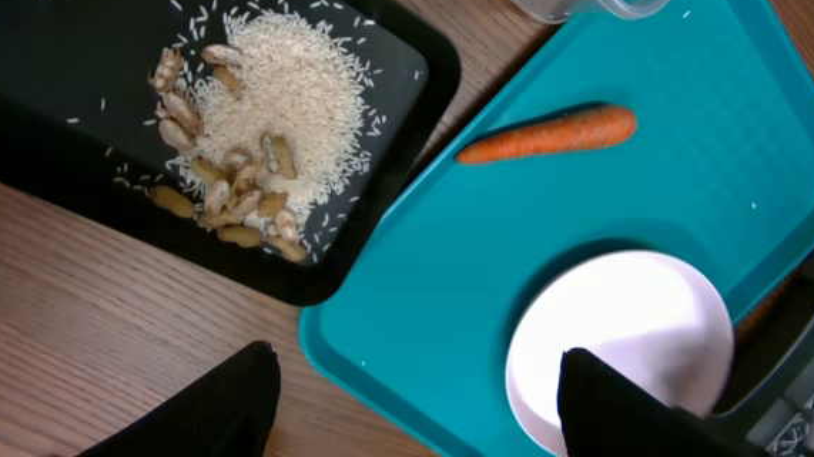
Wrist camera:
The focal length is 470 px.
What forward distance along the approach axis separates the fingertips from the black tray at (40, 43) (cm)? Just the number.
19.5
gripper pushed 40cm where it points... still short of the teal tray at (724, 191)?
no
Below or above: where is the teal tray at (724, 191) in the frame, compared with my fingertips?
above
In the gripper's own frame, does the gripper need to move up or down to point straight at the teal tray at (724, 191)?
down
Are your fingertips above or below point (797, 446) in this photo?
above
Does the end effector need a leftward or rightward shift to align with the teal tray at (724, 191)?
right
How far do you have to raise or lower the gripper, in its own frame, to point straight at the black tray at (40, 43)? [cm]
up: 4.0
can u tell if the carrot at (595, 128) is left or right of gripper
right
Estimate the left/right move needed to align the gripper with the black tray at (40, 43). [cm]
left: 21.0
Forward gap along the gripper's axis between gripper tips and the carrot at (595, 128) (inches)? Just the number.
9.0
